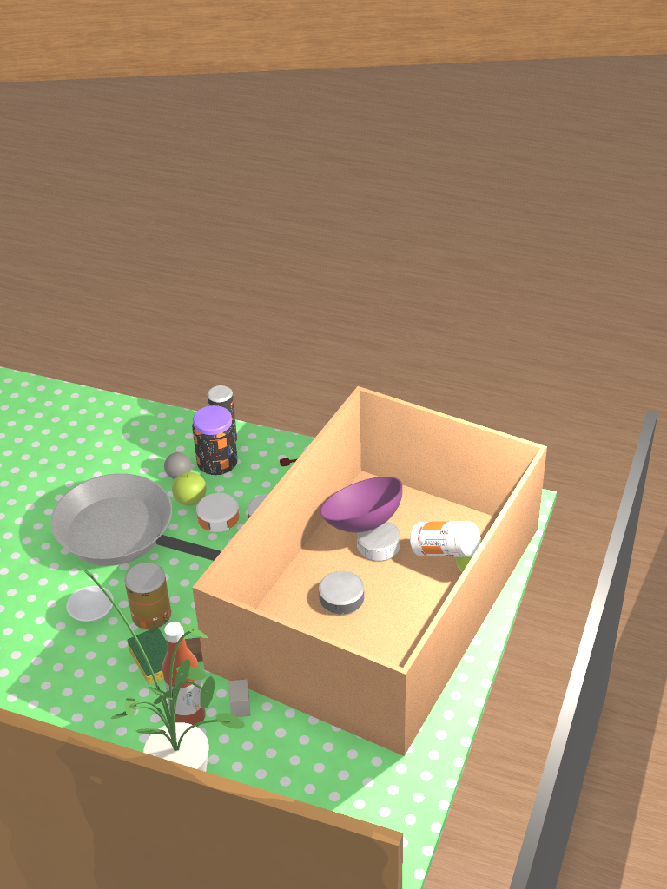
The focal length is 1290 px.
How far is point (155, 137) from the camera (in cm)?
506.2
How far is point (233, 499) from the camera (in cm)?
259.0
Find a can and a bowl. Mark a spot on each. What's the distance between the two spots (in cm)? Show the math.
Can: at (341, 592), depth ≈ 239.3 cm
Bowl: at (363, 503), depth ≈ 255.9 cm
Gap across the image ≈ 16.5 cm
Depth gap = 255.9 − 239.3 = 16.6 cm
Distance = √(gap across the image² + depth gap²) = √(16.5² + 16.6²) = 23.4 cm
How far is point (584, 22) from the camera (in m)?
5.383
